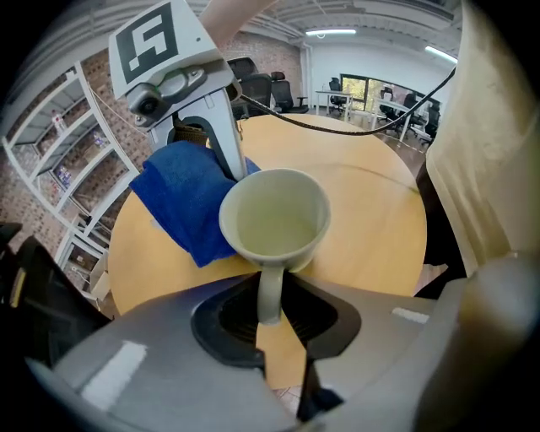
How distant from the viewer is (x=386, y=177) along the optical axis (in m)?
0.224

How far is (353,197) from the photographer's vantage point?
0.664 feet

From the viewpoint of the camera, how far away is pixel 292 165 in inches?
10.98

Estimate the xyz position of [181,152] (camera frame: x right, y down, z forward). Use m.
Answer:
(-0.075, -0.050, 0.087)

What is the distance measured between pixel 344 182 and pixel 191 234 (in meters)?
0.260

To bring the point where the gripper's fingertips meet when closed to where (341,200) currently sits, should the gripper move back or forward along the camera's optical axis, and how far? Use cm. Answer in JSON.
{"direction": "forward", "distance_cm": 9.3}

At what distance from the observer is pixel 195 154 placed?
0.096m

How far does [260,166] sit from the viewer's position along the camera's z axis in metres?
0.293

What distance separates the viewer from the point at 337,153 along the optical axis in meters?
0.293

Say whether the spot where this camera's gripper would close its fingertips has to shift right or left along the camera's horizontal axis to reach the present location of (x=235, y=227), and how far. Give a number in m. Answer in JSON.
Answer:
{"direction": "left", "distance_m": 0.043}

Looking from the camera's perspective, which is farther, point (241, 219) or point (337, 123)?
point (337, 123)

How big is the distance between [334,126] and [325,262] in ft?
1.791

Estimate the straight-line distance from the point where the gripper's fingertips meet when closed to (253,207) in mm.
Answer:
67

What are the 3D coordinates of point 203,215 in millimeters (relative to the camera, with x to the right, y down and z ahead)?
(-58, 2, 100)

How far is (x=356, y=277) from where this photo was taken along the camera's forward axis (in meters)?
0.129

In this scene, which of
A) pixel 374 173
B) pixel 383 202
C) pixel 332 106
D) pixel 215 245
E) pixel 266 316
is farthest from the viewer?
pixel 332 106

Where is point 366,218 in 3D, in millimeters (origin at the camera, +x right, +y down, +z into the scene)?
(150, 9, 175)

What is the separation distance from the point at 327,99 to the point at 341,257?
4.537 metres

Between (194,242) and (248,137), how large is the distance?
447 mm

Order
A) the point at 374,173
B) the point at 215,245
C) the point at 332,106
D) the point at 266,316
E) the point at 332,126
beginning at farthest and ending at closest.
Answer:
the point at 332,106 → the point at 332,126 → the point at 374,173 → the point at 215,245 → the point at 266,316

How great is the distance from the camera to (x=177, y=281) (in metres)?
0.149

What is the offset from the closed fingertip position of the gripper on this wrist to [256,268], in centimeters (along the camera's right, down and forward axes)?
(-2.7, 1.7, 4.2)

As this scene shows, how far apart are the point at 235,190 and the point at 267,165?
193 millimetres

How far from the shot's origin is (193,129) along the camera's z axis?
4.35 inches

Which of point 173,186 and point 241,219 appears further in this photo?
point 241,219

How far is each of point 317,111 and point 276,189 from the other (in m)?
4.126

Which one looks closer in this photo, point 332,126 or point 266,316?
point 266,316
